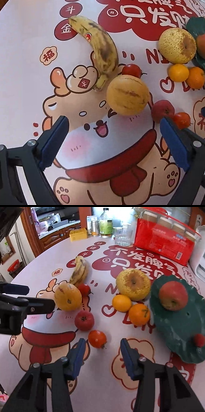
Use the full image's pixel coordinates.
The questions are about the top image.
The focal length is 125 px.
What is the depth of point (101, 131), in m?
0.165
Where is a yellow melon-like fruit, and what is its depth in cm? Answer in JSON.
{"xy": [128, 97], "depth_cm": 13.3}
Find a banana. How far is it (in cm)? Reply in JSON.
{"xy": [99, 46], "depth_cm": 17.5}
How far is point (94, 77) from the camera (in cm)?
19.1
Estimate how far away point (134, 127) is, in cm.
17.1
